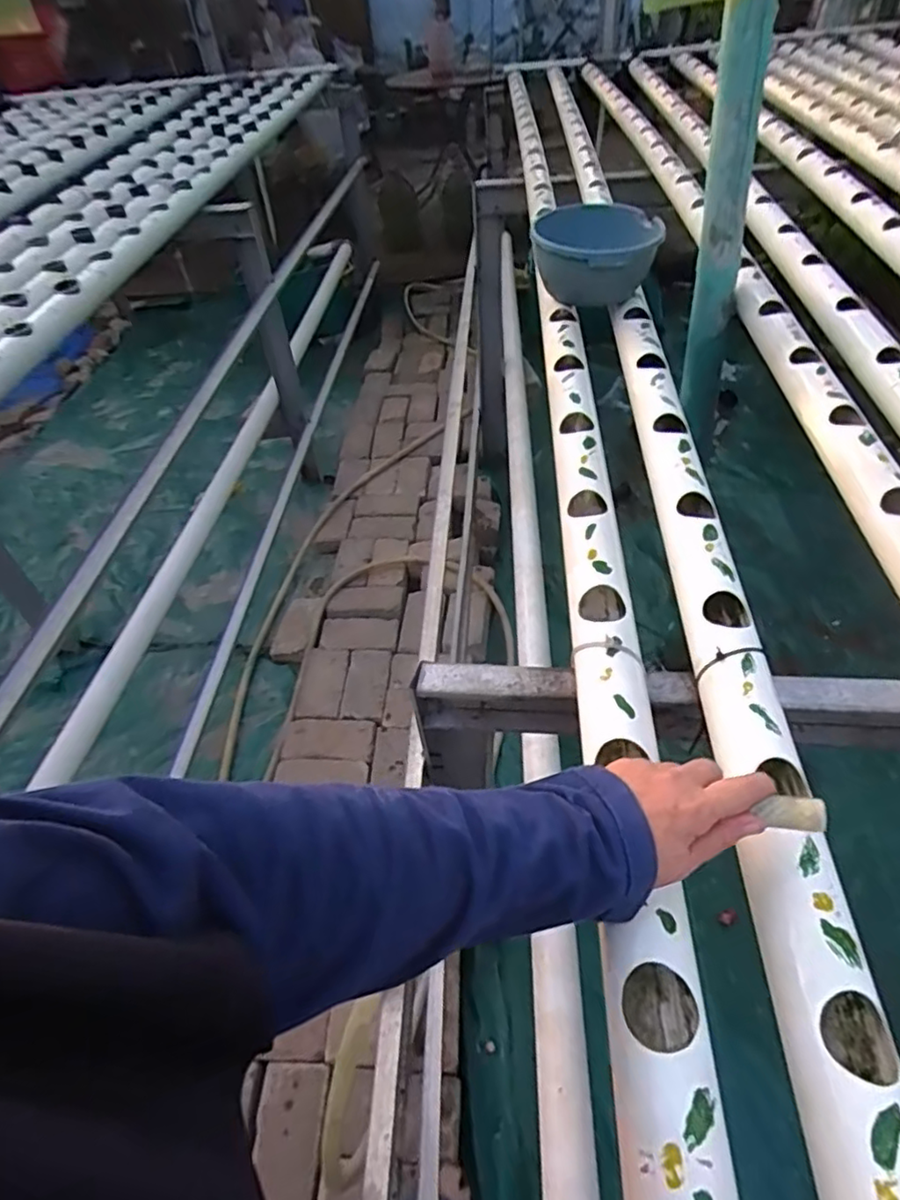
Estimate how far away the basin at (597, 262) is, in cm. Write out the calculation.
Edges: (530, 238), (665, 238)
Real span ~ 21.7 cm
Apparent span = 665 - 530 = 135 px
Focal length ~ 620 px
Distance = focal length * real span / apparent span = 620 * 21.7 / 135 = 99.7 cm
